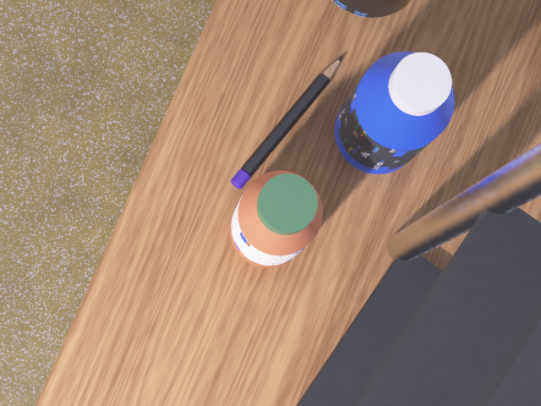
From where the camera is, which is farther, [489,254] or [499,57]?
[499,57]

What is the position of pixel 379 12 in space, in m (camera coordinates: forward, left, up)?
(0.744, -0.065, 0.114)

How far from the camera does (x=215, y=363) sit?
0.718 m

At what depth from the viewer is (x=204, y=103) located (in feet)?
2.428

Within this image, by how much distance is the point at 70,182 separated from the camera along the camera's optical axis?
154.5 centimetres

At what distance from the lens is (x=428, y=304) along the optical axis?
0.528m

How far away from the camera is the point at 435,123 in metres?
0.652

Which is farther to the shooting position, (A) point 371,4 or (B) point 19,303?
(B) point 19,303

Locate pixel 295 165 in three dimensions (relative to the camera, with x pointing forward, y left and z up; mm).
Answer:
(740, -15, 22)

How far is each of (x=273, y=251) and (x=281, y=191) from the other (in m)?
0.042

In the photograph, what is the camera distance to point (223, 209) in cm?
73.2

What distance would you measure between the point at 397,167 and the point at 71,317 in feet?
2.850

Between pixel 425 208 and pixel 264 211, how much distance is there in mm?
153

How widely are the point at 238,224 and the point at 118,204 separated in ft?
2.940

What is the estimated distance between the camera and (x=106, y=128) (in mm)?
1560

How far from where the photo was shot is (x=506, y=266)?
53.4 cm

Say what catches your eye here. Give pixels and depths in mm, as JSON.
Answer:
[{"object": "bottle", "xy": [275, 218], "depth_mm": 625}]

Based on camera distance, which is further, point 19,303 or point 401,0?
point 19,303
